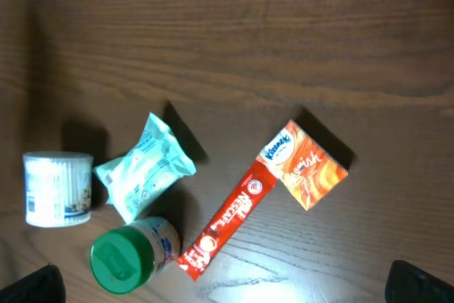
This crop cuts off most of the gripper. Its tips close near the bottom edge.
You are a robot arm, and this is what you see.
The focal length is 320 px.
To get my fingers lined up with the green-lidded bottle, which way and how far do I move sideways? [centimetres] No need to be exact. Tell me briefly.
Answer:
Best guess: 8 cm to the left.
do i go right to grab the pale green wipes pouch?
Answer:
nope
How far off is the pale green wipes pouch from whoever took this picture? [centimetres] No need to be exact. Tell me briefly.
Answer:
The depth is 37 cm.
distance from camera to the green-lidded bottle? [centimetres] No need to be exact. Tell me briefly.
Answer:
Around 31 cm.
